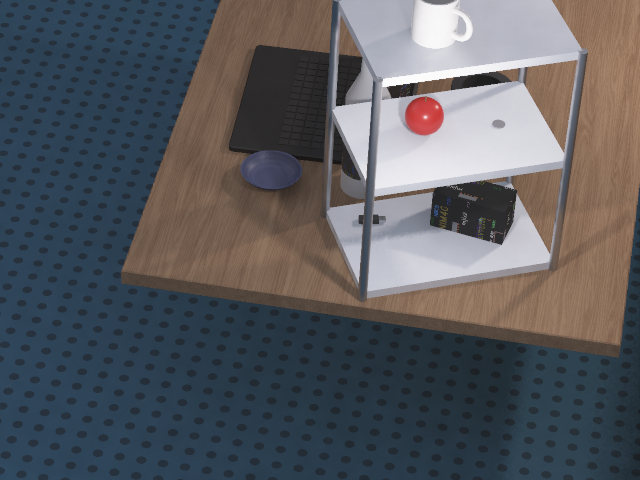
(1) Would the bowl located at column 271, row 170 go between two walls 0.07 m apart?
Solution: no
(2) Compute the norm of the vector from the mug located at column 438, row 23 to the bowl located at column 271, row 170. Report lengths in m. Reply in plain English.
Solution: distance from the mug located at column 438, row 23 to the bowl located at column 271, row 170 is roughly 0.59 m
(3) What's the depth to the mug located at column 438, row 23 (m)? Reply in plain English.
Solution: Relative to the camera, the mug located at column 438, row 23 sits at a depth of 3.63 m.
